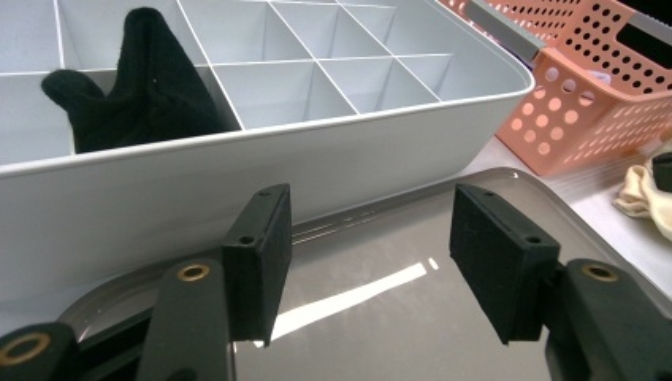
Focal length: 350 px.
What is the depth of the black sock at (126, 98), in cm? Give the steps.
Physical span ≈ 5.0 cm
Endpoints: (72, 129), (190, 64)
Apparent span = √((190 − 72)² + (129 − 64)²) = 135 px
Distance = focal length × physical span ÷ apparent span = 350 × 5.0 ÷ 135 = 13.0 cm
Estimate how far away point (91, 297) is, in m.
0.14
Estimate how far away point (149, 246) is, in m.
0.14
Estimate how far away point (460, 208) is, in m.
0.10
